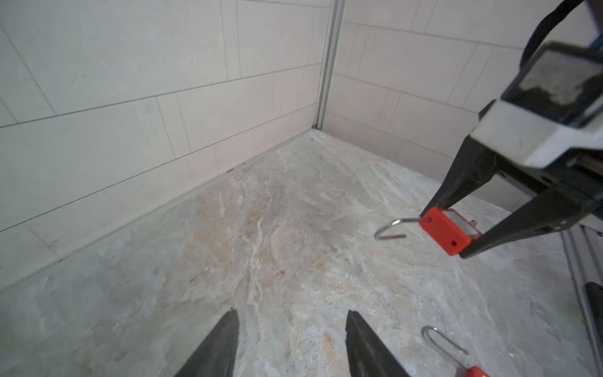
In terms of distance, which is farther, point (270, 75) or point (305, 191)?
point (270, 75)

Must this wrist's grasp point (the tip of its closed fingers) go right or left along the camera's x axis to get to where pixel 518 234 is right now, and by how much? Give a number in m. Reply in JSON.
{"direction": "right", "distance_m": 0.169}

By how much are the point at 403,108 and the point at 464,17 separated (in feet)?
0.710

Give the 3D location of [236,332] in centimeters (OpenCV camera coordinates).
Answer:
(-2.2, 5.0, 8.6)

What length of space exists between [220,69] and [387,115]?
527 millimetres

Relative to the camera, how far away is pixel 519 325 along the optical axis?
1.111 feet

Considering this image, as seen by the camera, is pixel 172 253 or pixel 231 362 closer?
pixel 231 362

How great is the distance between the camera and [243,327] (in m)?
0.301

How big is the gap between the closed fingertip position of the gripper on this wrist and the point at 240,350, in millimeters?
240

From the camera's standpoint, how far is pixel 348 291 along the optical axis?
0.353 meters

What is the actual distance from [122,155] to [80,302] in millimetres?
226

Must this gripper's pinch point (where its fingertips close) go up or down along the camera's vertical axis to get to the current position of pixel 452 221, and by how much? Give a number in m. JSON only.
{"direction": "up", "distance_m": 0.033}

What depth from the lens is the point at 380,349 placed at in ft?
0.231

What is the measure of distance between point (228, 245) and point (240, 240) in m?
0.024

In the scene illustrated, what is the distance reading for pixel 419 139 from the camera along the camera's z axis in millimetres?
666

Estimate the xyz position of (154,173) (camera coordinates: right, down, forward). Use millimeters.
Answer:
(-282, -51, 437)

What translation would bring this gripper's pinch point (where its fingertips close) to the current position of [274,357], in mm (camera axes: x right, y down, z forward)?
(-20, 143, 184)

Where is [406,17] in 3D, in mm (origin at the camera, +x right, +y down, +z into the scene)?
(306, -450, 554)

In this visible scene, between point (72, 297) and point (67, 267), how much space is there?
0.189 ft

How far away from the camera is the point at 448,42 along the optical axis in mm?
528

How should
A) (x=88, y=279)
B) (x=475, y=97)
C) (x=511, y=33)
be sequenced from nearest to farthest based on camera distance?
(x=88, y=279) < (x=511, y=33) < (x=475, y=97)

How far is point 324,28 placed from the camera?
2.086ft

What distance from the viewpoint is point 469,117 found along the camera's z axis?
1.864 ft

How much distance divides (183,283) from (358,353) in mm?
333

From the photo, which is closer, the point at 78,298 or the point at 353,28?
the point at 78,298

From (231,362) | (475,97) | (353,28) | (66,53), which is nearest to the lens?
(231,362)

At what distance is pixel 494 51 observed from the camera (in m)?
0.490
